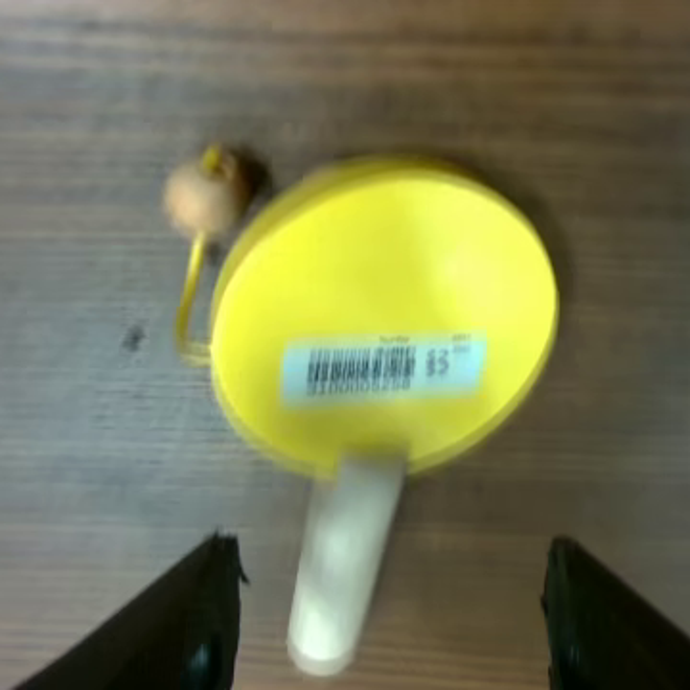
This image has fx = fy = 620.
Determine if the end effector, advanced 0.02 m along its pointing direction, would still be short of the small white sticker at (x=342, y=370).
no
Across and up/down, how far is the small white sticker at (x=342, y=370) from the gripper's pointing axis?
0.007 m to the left; 0.029 m up
